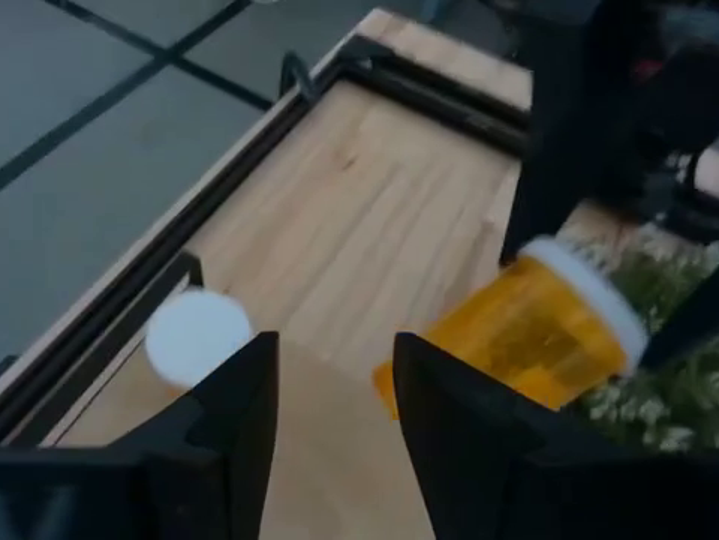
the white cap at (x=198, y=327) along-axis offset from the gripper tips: 9 cm
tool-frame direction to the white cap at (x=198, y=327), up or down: down
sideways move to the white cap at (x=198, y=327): left: 5 cm
